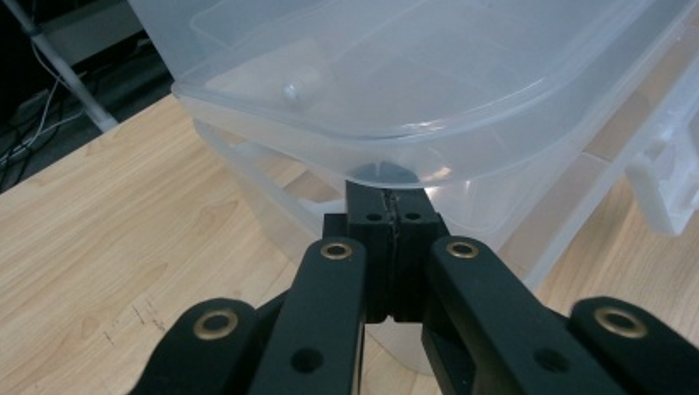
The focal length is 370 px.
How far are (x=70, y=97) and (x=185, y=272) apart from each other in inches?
71.28

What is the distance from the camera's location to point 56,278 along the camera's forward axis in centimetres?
26.2

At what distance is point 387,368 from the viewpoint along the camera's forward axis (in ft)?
0.66

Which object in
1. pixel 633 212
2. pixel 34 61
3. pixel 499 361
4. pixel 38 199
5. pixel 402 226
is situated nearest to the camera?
pixel 499 361

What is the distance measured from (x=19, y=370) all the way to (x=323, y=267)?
0.26m

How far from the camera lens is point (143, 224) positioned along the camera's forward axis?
284mm

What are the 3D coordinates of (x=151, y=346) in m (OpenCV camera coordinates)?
(-0.120, 0.091, 0.222)

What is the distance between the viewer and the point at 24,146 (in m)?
1.46

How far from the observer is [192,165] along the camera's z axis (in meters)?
0.32

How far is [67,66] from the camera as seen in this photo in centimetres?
128.8

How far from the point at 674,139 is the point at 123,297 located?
32.0 cm

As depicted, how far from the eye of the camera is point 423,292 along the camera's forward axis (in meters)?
0.09

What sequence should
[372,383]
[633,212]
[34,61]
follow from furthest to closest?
[34,61] > [633,212] > [372,383]

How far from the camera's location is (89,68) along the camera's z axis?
5.628 feet

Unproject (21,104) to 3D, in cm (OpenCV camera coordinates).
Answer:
(-143.1, -40.7, 160.2)

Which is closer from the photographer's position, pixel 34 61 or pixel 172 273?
pixel 172 273

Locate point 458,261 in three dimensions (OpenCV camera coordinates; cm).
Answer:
(2.1, 1.3, 7.2)

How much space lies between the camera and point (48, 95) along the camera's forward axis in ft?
5.29

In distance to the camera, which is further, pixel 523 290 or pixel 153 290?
pixel 153 290

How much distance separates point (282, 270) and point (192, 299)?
0.199ft

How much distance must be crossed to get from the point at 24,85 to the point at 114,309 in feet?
6.27
